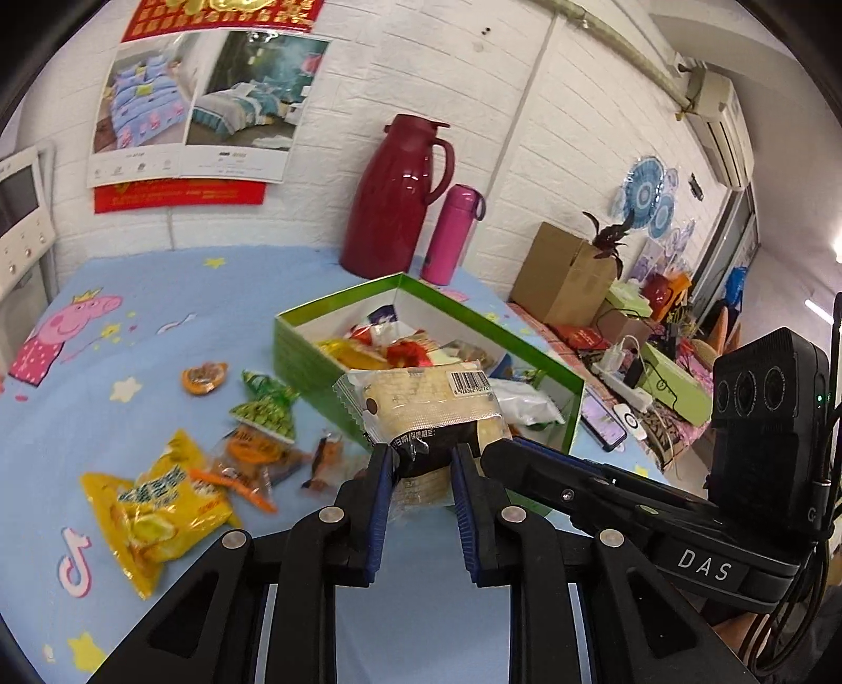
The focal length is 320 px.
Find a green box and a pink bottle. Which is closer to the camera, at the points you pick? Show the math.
Green box: pixel (337, 300), depth ≈ 34.1 cm
Pink bottle: pixel (452, 237), depth ≈ 56.2 cm
Depths: 34.1 < 56.2
Closer: green box
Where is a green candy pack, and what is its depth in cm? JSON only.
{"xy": [265, 408], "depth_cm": 24.0}
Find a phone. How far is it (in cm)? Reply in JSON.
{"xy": [603, 415], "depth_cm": 42.2}
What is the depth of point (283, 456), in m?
0.21
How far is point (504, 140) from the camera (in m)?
0.58
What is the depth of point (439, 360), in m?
0.33
